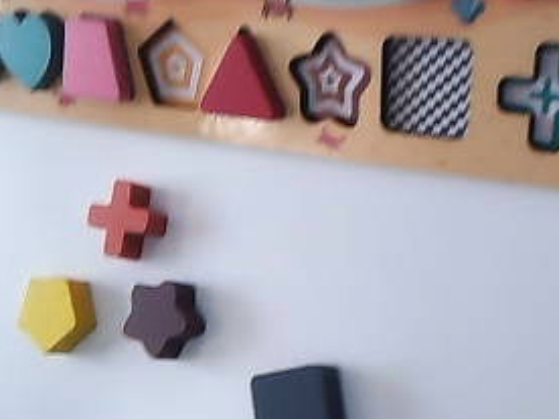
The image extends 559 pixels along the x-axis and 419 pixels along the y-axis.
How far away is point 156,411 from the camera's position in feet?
1.250

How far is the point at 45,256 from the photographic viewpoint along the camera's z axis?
1.366 ft

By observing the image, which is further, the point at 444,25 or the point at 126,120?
the point at 126,120

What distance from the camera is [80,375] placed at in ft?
1.324

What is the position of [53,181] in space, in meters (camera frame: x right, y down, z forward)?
(-0.099, -0.012, 0.417)

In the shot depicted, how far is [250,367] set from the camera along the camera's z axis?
36.2cm

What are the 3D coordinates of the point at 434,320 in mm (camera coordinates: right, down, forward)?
(57, 41, 333)

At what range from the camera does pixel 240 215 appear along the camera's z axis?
37.6 cm

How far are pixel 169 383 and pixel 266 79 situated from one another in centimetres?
13.3

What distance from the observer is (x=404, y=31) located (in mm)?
307

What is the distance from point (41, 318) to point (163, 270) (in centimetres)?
5.5

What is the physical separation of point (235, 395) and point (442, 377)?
0.086 m

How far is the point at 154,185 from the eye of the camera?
394mm

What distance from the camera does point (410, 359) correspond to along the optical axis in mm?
335

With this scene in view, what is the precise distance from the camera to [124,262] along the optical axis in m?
0.396

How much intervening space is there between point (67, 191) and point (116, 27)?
0.083m

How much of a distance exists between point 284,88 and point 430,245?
3.06 inches

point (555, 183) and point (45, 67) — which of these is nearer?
point (555, 183)

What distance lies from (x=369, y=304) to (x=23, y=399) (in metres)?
0.174

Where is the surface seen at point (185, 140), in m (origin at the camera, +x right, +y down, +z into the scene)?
(-0.039, -0.028, 0.391)

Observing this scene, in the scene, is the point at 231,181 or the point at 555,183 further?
the point at 231,181
